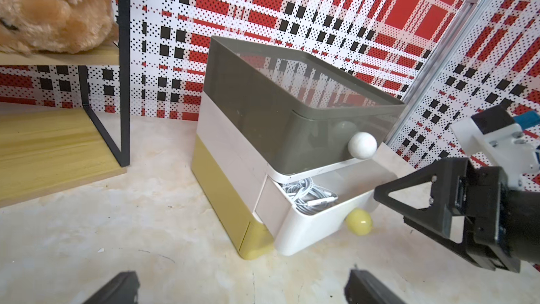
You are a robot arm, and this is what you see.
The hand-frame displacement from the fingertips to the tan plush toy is 6.6 inches to the left, 4.2 inches up and 5.8 inches forward.
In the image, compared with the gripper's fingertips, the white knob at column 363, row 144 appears higher.
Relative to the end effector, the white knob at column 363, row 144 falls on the right.
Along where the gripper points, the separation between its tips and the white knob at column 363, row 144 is 6.3 inches.
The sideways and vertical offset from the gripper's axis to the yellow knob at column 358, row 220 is 5.3 inches to the right and 3.7 inches down.
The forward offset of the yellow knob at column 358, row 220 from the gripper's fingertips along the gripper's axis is 5.5 inches.
